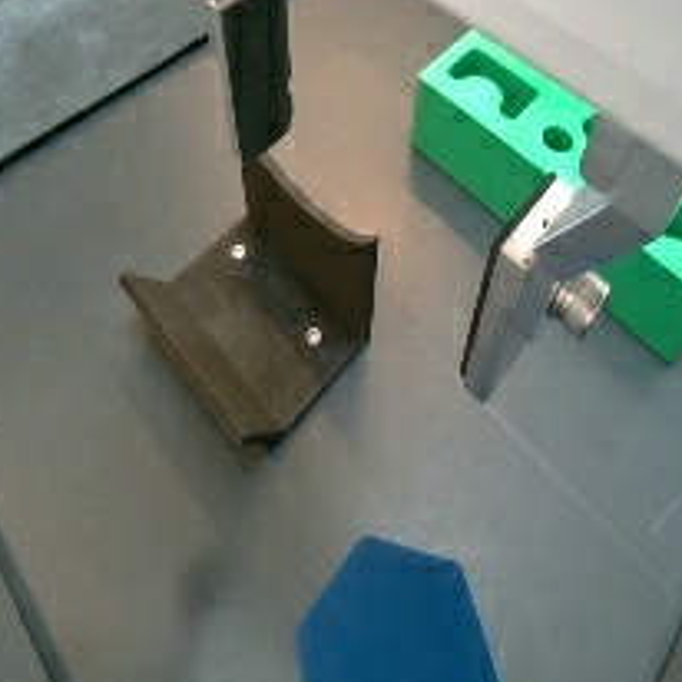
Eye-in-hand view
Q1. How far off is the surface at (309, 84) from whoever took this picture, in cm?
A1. 46.2 centimeters

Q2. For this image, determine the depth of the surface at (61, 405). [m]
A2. 0.320 meters

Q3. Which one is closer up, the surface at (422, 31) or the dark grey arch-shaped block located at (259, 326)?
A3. the dark grey arch-shaped block located at (259, 326)

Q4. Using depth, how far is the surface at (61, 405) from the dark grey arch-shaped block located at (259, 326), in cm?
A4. 12.9 centimeters

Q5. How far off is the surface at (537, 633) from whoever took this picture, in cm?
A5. 26.8 centimeters

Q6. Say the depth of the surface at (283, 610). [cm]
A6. 27.1 centimeters

